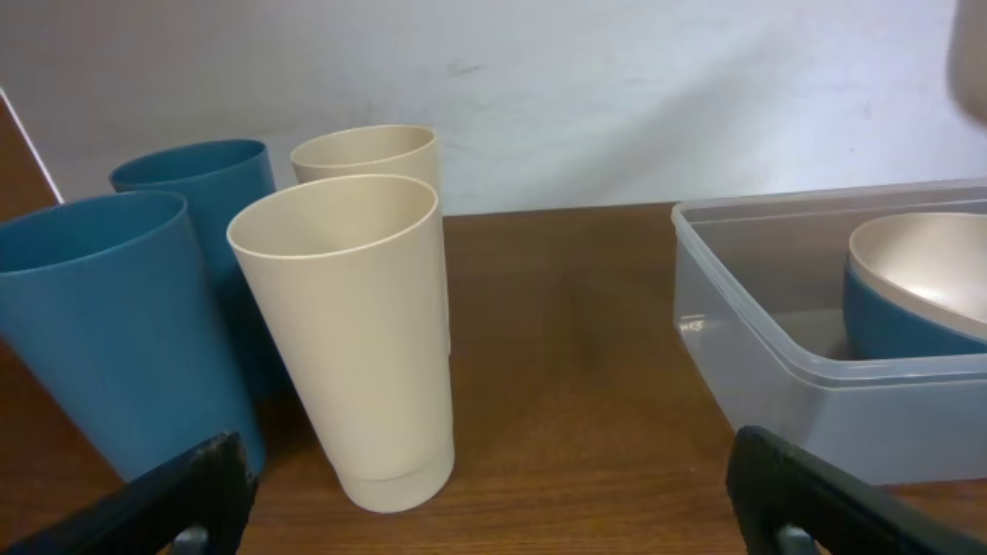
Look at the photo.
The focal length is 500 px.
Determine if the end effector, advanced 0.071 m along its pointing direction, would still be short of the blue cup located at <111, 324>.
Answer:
Yep
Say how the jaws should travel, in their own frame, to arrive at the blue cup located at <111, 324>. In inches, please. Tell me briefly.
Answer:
You'd move 6.4 in left, 1.5 in down and 4.3 in forward.
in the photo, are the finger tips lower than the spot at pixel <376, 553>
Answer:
Nope.
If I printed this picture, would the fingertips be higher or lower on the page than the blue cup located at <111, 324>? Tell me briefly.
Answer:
The fingertips are lower in the picture.
